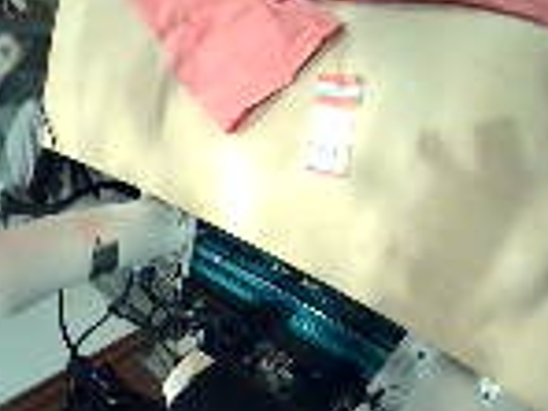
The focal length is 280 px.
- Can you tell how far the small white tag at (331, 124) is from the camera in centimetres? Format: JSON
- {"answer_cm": 27.0}
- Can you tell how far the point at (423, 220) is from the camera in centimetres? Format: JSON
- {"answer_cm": 24.1}
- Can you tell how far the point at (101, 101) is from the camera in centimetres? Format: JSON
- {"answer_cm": 42.4}
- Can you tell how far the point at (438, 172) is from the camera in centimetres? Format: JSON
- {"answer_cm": 23.1}
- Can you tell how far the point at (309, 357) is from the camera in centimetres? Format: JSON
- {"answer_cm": 36.3}
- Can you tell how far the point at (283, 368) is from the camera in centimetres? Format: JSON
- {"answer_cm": 39.1}
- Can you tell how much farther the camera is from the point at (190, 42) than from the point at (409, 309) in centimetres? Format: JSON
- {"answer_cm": 6.4}
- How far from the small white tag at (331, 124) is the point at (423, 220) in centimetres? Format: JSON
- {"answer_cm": 12.0}
